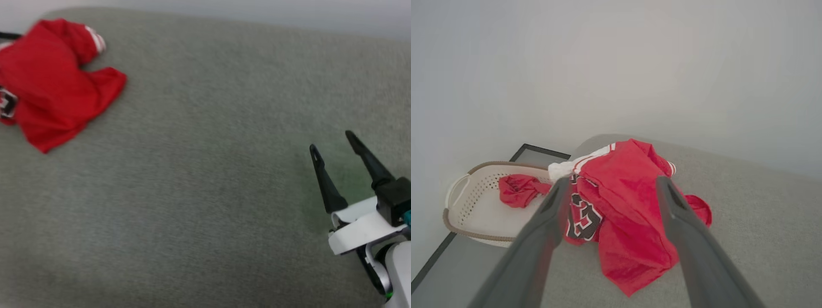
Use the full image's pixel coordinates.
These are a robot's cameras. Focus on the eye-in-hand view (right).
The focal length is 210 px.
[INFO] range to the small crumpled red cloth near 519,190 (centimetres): 63.7
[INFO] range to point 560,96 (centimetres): 66.6
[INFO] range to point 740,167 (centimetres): 42.0
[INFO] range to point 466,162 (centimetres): 62.6
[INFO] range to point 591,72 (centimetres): 57.4
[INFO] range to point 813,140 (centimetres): 51.4
